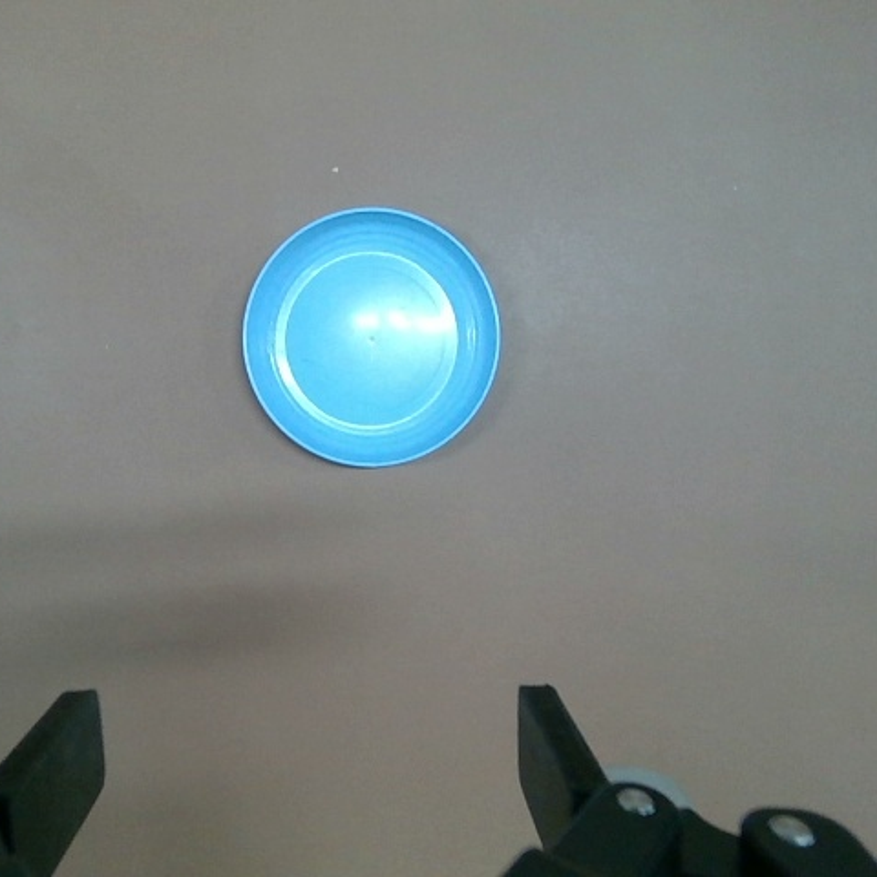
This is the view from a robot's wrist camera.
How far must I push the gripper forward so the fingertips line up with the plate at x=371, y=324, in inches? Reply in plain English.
Only counting the approach direction, the plate at x=371, y=324 is forward of the fingertip plane by 16.0 inches.
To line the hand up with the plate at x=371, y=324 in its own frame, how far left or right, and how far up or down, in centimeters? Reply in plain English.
In the gripper's frame, pointing the fingers straight at the plate at x=371, y=324 calls for a shift of 2.6 centimeters to the right and 10.5 centimeters up.
